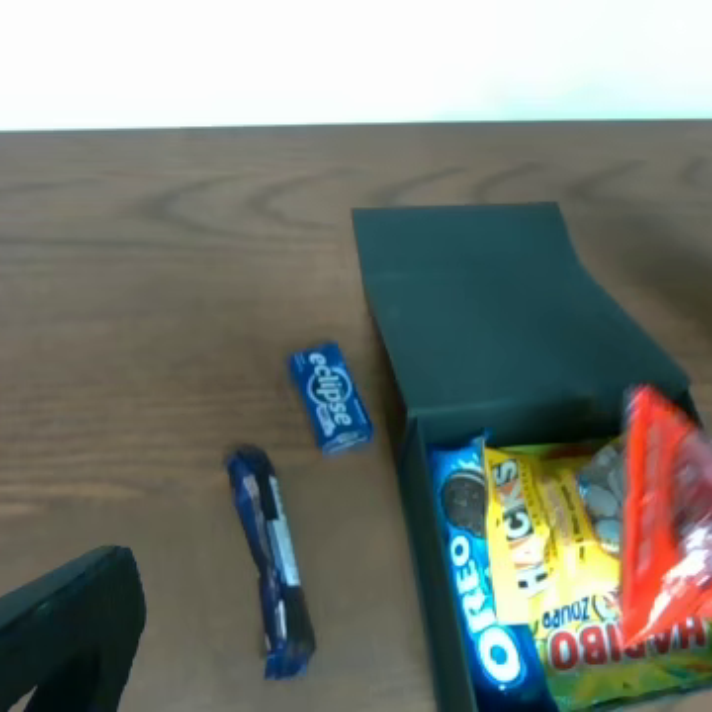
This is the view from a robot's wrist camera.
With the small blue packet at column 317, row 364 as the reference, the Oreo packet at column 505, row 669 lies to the right in the picture.
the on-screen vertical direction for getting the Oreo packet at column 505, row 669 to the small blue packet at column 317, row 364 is up
